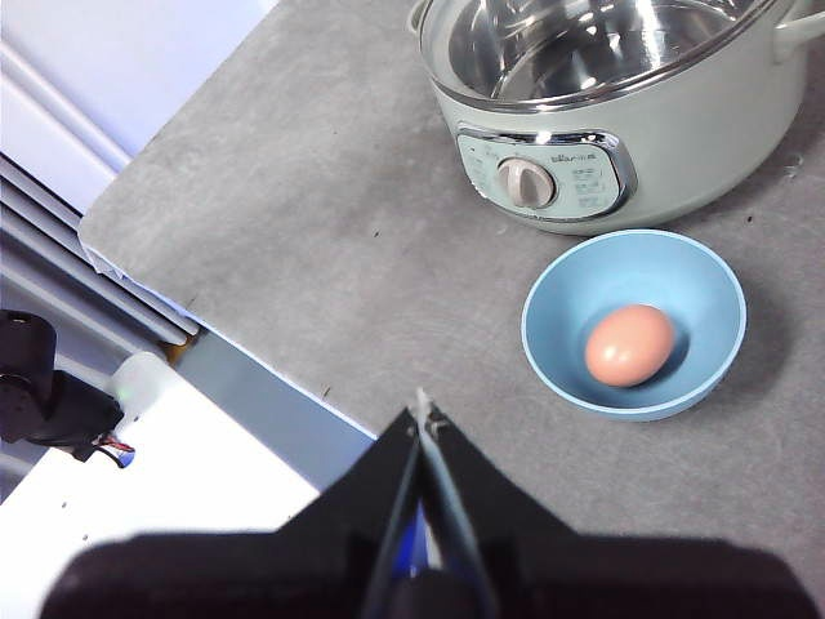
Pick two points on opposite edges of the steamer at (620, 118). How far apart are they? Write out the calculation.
Actual span ≈ 22.4 cm
Opposite edges: (444, 118), (793, 118)
Apparent span = 793 - 444 = 349 px
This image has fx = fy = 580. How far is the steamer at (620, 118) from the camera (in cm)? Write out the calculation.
Depth = focal length × actual span / apparent span = 580 × 22.4 / 349 = 37.2 cm
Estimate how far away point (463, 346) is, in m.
0.436
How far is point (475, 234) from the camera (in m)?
0.490
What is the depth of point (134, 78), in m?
1.360
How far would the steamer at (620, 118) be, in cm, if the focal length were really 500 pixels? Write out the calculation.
Depth = focal length × actual span / apparent span = 500 × 22.4 / 349 = 32.1 cm
